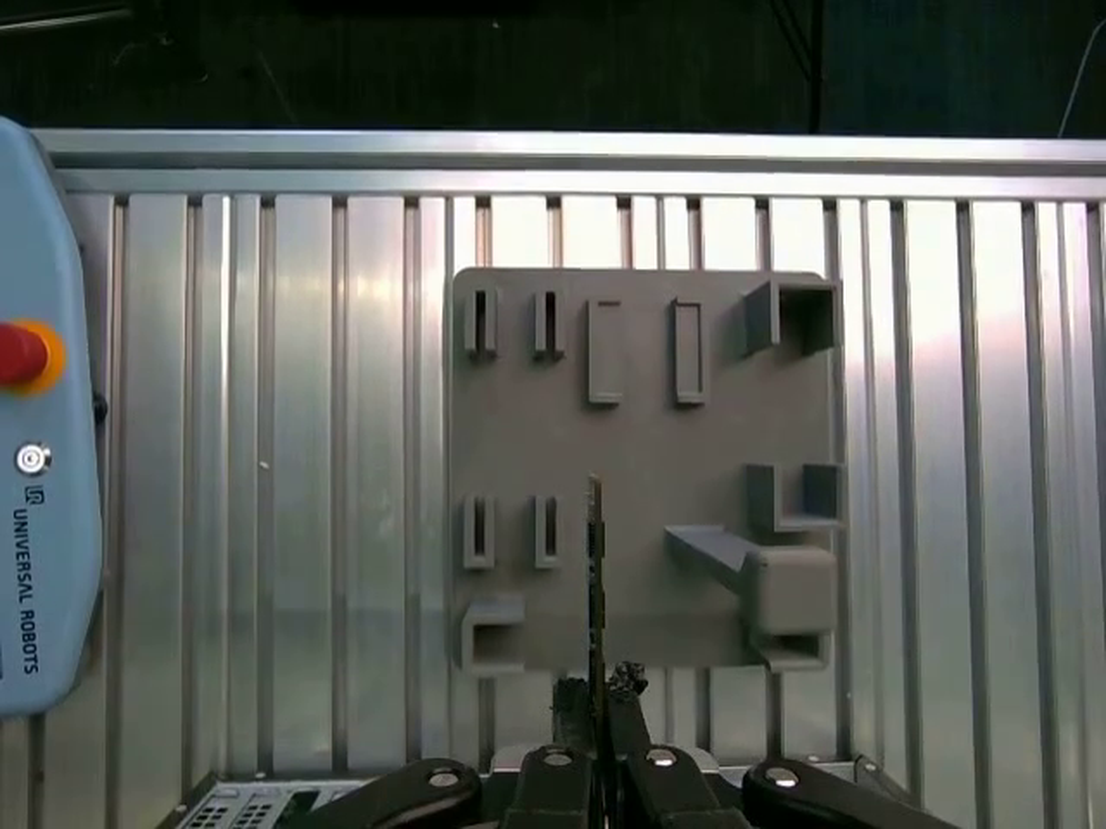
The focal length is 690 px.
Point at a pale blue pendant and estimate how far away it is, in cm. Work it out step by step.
Position in the image: (35, 432)
Edge pixels: (50, 170), (50, 707)
Apparent span = 707 - 170 = 537 px
Real span ≈ 26.6 cm
Depth = focal length × real span / apparent span = 690 × 26.6 / 537 = 34.2 cm
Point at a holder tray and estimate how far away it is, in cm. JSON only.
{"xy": [640, 327], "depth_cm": 37.5}
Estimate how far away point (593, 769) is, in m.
0.11
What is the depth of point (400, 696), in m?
0.37
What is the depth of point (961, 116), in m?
1.27
